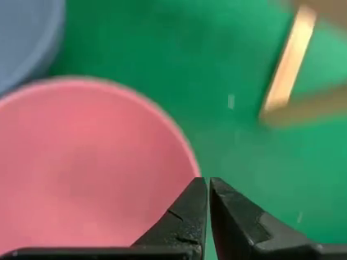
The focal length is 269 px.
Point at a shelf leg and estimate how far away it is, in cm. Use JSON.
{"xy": [290, 57], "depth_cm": 25.3}
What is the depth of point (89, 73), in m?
0.23
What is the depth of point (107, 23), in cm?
23.8
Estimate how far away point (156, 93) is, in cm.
24.4
